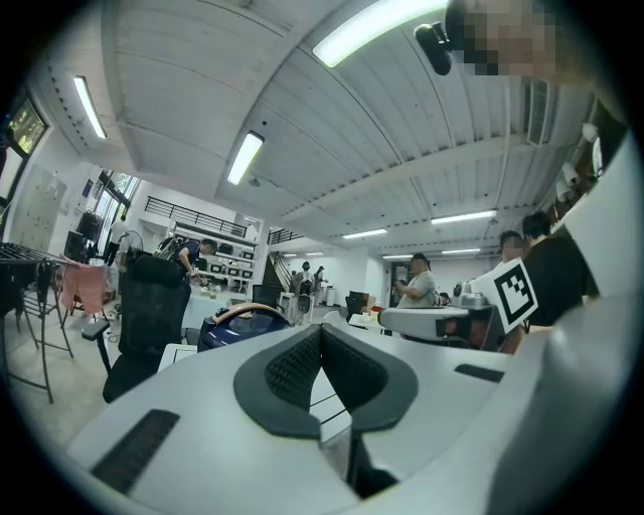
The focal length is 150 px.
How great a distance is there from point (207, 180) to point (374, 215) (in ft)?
12.068

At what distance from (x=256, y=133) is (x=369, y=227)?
11.516 feet

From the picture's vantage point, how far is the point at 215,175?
230.6cm

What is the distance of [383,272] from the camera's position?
572.9cm

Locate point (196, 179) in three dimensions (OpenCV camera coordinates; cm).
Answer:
(-248.5, -148.0, 237.8)

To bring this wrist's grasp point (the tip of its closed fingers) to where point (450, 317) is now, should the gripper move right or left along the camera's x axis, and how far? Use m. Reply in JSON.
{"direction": "right", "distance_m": 0.128}

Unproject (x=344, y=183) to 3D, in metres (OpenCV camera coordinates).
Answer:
(0.418, -1.189, 2.447)

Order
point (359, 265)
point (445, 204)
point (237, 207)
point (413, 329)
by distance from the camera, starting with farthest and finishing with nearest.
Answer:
point (359, 265) → point (237, 207) → point (445, 204) → point (413, 329)

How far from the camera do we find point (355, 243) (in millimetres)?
5311

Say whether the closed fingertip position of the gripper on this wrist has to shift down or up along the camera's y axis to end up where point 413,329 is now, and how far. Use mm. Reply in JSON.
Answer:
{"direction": "down", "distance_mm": 35}

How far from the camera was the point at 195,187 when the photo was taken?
8.595ft

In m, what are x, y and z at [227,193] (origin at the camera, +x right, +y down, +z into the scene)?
(-2.101, -1.353, 3.020)

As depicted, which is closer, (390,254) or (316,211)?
(316,211)

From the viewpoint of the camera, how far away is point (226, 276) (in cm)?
282.2

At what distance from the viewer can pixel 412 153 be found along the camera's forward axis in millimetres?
1570

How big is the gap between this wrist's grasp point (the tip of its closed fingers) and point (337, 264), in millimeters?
5633

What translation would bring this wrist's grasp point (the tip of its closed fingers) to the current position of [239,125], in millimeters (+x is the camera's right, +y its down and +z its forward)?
(-867, -1424, 1113)

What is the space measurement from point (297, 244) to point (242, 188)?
124.52 inches

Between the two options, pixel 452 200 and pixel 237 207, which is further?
pixel 237 207

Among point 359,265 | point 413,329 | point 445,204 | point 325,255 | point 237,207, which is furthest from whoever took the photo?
point 325,255

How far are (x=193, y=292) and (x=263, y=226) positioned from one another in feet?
7.480

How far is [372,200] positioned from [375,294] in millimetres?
3813

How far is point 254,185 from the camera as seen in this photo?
2141 mm

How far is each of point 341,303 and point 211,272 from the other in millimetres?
4315

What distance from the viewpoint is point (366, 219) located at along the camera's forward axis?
3.631 metres

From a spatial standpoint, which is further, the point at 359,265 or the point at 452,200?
the point at 359,265

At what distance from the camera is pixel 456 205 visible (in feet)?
7.592
